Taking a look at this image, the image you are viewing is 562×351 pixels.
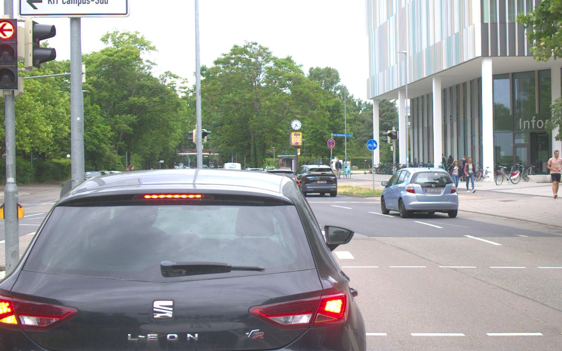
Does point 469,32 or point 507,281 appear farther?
point 469,32

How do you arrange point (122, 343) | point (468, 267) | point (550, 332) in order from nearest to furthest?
point (122, 343) → point (550, 332) → point (468, 267)

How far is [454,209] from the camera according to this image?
28981mm

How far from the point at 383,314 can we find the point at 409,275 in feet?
12.2

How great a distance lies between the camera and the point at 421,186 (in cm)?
2899

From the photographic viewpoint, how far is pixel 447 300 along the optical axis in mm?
11344

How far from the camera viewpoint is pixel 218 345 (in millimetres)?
4029

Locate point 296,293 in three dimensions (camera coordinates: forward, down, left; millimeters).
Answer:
(4109, 472, -62)

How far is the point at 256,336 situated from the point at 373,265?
1122 centimetres

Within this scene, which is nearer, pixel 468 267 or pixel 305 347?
pixel 305 347

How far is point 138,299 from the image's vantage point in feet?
13.3

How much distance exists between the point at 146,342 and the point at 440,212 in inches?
1015

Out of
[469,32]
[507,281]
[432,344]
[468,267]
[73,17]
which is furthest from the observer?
[469,32]

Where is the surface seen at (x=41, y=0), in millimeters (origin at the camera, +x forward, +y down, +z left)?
(15963, -2739, 3763)

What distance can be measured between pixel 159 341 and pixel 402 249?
14.2m

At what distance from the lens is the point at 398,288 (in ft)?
40.2

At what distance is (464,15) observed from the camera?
71173 millimetres

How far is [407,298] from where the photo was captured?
446 inches

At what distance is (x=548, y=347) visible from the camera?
8331 millimetres

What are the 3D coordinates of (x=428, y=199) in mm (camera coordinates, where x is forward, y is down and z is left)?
(28866, 691, -4174)

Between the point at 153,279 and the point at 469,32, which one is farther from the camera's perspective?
the point at 469,32

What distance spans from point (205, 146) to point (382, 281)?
29.6m

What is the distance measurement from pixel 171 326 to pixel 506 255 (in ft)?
45.5
